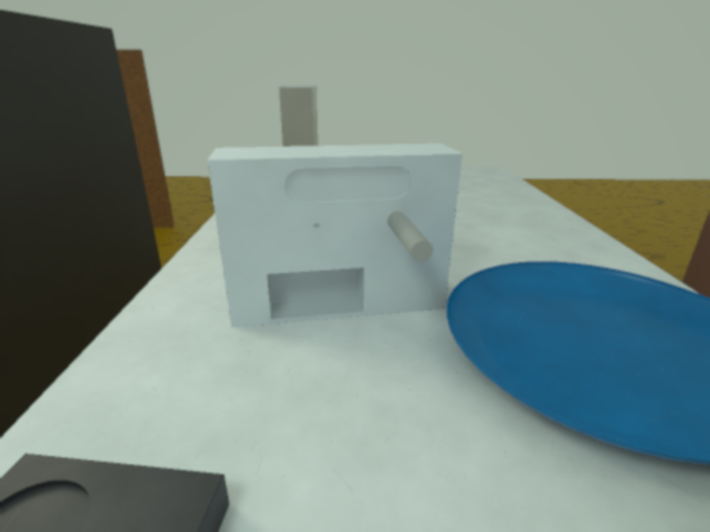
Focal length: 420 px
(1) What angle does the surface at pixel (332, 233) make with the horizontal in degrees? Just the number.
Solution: 90
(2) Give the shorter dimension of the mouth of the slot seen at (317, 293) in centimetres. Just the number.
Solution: 5
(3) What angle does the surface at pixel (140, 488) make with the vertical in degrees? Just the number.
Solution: 90
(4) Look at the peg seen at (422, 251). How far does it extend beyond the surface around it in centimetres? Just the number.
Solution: 7
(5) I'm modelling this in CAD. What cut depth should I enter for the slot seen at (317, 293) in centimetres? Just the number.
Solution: 3
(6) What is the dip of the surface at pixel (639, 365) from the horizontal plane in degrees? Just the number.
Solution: 0
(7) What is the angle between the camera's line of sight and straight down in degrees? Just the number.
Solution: 65
